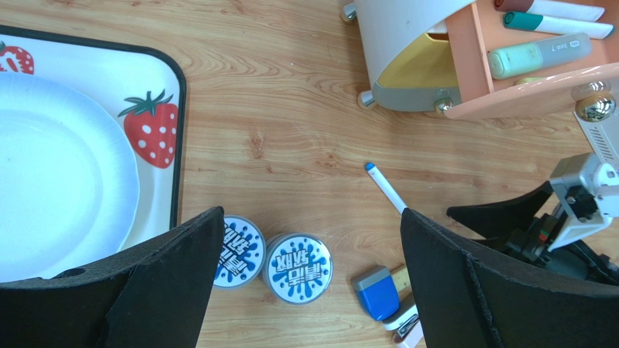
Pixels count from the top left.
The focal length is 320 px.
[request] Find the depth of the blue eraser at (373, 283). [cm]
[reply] Roughly 35.4 centimetres from the viewpoint.
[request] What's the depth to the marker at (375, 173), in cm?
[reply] 39.8 centimetres from the camera.
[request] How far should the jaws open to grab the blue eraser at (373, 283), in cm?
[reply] I'd estimate 4.5 centimetres.
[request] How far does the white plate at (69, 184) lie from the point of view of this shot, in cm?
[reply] Approximately 29.2 centimetres.
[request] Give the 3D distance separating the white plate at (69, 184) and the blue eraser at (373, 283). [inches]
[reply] About 12.7 inches apart.
